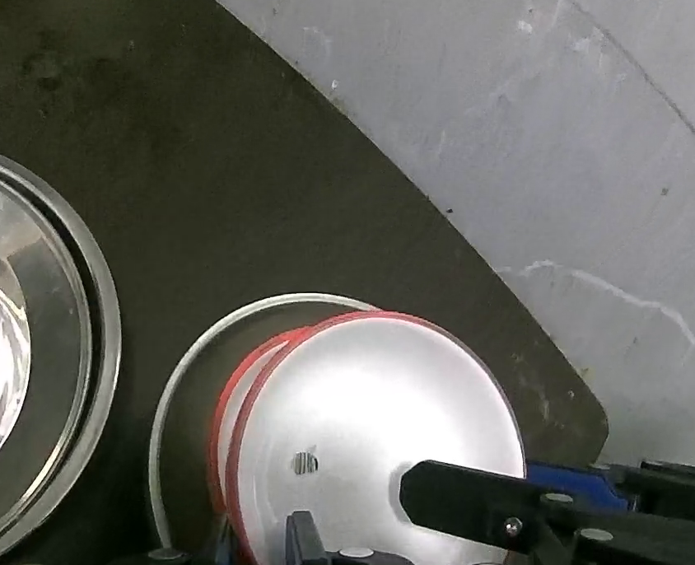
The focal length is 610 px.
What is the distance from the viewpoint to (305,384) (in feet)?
0.553

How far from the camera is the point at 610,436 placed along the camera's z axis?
35.7 cm

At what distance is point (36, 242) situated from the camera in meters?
0.202

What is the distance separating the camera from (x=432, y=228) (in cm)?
34.8

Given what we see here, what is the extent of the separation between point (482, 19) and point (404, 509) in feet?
0.796

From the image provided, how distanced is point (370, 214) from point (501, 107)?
9.1cm

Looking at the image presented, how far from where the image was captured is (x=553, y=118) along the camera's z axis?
0.980 feet

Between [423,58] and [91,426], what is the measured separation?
10.06 inches

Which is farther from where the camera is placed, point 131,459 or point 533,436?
point 533,436

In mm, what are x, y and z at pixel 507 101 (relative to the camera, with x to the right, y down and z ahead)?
(85, -96, 309)

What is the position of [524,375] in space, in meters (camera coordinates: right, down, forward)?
(0.096, 0.048, 0.324)

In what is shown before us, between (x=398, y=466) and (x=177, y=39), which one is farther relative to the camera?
(x=177, y=39)

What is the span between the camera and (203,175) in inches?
11.47

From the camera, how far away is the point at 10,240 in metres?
0.201

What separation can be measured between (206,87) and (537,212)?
19.1 cm

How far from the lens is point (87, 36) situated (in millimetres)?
309

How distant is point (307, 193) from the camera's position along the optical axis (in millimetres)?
317

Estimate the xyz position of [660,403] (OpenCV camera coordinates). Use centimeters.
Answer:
(18.6, 6.3, 32.8)

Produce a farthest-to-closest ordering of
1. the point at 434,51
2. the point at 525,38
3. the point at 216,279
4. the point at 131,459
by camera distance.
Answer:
1. the point at 434,51
2. the point at 525,38
3. the point at 216,279
4. the point at 131,459

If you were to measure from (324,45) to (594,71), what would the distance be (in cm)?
16.1

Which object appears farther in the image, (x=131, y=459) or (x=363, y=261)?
(x=363, y=261)

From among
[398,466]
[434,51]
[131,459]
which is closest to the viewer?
[398,466]

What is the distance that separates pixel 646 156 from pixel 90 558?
0.296 metres
